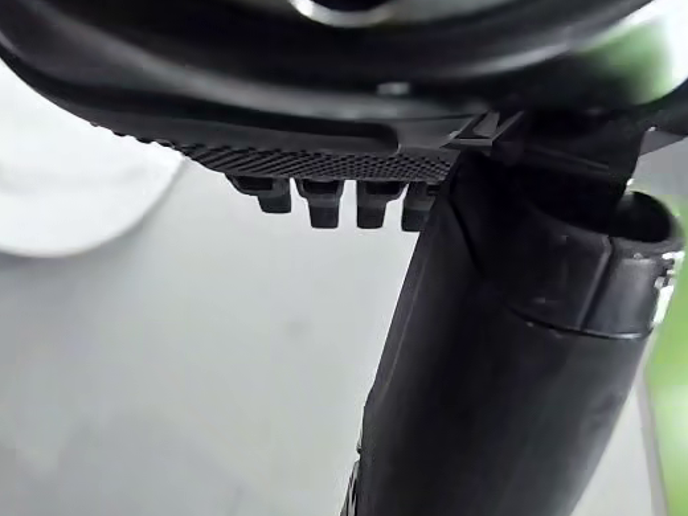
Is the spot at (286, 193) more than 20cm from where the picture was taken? nope
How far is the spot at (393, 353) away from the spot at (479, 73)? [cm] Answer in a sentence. The distance from the spot at (393, 353) to the spot at (479, 73) is 4.4cm.
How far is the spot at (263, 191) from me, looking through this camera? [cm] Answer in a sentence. The estimated depth of the spot at (263, 191) from the camera is 12.3cm.
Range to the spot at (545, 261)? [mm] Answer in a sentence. Along the camera's viewing axis, the spot at (545, 261) is 44mm out.
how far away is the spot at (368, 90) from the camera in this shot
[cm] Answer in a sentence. The camera sees the spot at (368, 90) at a depth of 4.7cm.
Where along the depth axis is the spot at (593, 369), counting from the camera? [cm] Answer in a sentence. Along the camera's viewing axis, the spot at (593, 369) is 4.6cm out.
